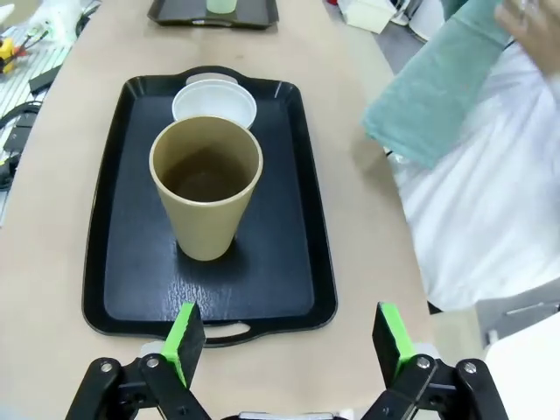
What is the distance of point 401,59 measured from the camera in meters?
2.367

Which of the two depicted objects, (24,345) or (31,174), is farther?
(31,174)

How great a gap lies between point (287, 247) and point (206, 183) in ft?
0.433

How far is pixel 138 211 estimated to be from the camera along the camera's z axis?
0.373 metres

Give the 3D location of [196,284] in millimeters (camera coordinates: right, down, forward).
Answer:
(-97, 75, 350)

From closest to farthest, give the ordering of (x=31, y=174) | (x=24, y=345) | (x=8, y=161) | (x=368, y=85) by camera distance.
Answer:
(x=24, y=345) → (x=31, y=174) → (x=8, y=161) → (x=368, y=85)

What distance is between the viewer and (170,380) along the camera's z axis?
0.280ft

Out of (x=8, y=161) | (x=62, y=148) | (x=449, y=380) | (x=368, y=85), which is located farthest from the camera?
(x=368, y=85)

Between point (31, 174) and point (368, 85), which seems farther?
point (368, 85)

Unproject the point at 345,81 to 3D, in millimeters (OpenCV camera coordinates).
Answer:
(126, -272, 580)

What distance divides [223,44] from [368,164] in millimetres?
368

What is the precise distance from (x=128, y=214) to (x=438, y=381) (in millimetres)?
378

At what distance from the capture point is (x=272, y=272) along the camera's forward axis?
1.240 feet

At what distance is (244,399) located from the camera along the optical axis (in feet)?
1.019

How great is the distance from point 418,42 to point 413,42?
93mm

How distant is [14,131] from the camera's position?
517 millimetres

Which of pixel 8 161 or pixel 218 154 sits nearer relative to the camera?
pixel 218 154

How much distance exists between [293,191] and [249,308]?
0.561 ft

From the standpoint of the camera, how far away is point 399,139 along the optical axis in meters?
0.406

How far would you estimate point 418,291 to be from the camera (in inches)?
16.37

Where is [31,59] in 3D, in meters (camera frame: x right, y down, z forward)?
(-0.730, -0.468, 0.631)

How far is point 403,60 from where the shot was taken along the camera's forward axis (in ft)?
7.764

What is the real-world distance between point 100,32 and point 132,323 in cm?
59.7
